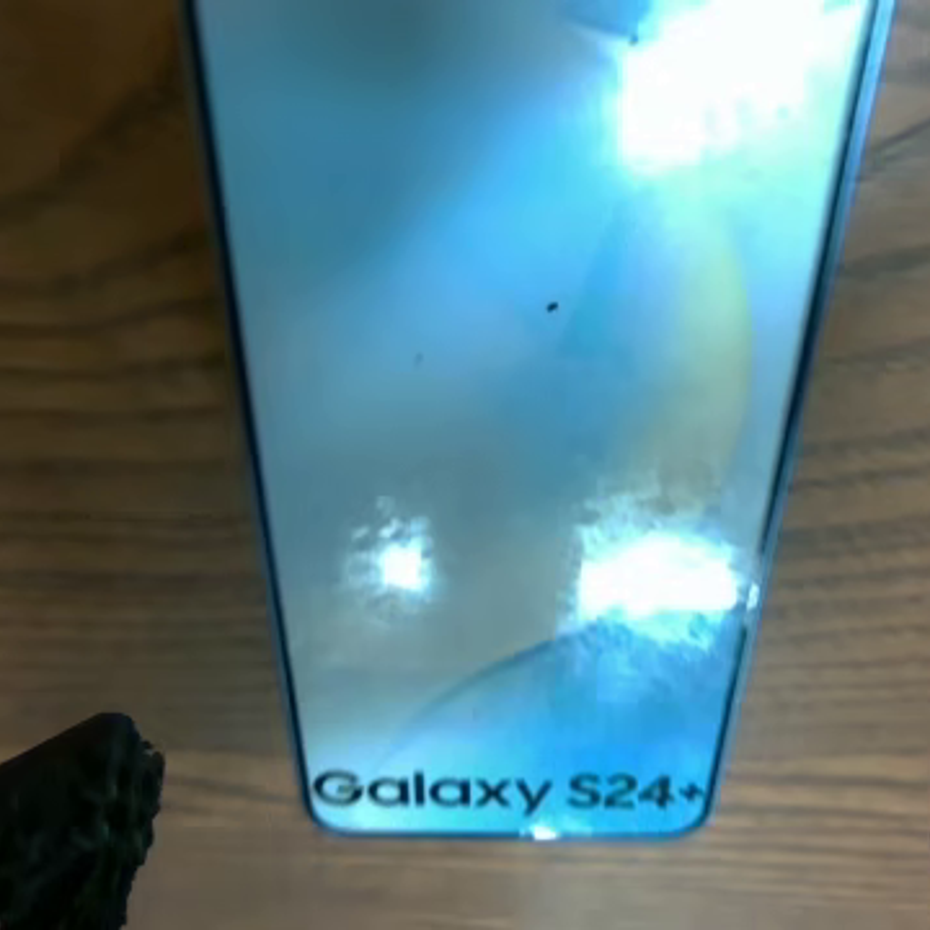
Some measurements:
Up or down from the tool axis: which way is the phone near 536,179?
up
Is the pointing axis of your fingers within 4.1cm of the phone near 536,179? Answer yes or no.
no
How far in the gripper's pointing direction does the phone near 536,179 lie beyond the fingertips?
3.0cm
